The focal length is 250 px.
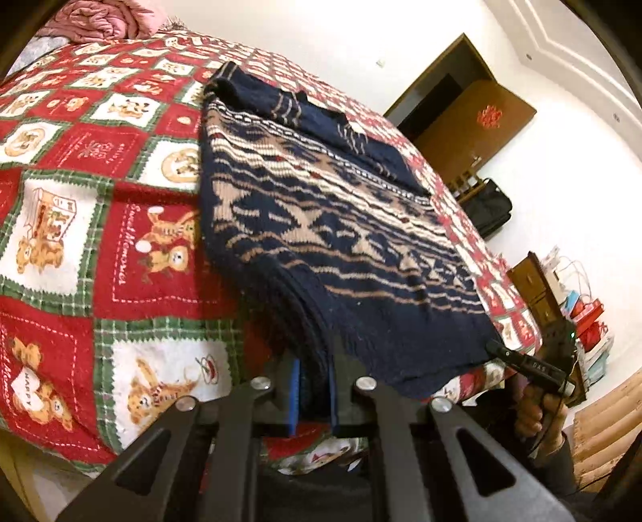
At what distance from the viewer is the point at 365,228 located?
25.2 centimetres

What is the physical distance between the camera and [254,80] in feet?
1.109

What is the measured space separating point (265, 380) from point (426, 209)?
480 mm

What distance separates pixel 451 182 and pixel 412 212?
2.490 metres

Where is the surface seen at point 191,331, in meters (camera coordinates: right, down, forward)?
(-0.066, 0.031, 0.119)

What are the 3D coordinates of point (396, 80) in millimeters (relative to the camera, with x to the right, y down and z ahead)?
(843, -1972, 1829)

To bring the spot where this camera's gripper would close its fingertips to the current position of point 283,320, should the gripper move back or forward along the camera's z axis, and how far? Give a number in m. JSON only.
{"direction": "back", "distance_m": 0.021}

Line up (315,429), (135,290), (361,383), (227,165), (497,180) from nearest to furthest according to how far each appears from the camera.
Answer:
(361,383) < (135,290) < (315,429) < (227,165) < (497,180)

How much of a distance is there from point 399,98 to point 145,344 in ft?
9.521

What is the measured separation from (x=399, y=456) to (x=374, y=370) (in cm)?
12.7

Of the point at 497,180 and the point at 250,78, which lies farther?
the point at 497,180

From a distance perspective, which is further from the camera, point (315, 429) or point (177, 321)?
point (315, 429)

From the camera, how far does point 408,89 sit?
192.4 centimetres

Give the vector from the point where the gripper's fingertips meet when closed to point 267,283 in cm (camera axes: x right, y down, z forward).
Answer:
(-2.2, -3.0, -1.7)

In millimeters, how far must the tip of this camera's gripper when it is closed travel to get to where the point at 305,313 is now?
29

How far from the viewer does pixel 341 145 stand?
1.273ft

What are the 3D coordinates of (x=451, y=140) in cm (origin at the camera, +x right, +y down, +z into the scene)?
(163.1, -158.0, 226.7)

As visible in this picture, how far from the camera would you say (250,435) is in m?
0.055

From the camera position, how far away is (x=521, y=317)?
1.500 ft

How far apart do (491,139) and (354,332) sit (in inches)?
115.24

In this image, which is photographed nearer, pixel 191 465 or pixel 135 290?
pixel 191 465

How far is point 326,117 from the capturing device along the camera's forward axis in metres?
0.439

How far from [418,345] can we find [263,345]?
0.154m

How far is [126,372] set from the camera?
8.8 cm

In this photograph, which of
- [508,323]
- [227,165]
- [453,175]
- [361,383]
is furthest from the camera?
[453,175]

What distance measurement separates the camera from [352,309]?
18.3cm

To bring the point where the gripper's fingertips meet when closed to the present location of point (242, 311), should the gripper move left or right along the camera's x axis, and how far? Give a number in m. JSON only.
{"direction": "left", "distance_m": 0.042}
